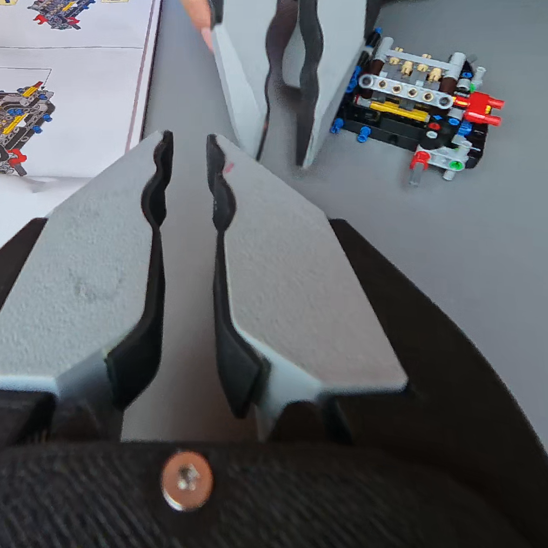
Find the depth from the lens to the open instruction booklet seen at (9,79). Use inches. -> 9.4 in
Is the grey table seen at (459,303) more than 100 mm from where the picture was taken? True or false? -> true
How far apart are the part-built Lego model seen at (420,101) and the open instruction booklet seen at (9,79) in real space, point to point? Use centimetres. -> 25.1 cm
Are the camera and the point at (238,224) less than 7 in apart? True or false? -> true
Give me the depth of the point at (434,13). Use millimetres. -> 347 mm
